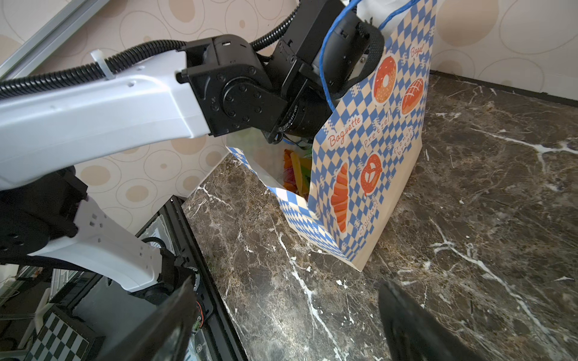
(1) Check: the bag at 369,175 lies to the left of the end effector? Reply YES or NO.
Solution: NO
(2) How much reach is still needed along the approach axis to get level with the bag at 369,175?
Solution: 169 mm
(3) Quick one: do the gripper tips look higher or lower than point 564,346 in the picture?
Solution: higher
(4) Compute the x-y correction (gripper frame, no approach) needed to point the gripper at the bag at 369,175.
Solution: right 105 mm, down 26 mm
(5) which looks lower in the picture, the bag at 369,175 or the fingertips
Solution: the fingertips
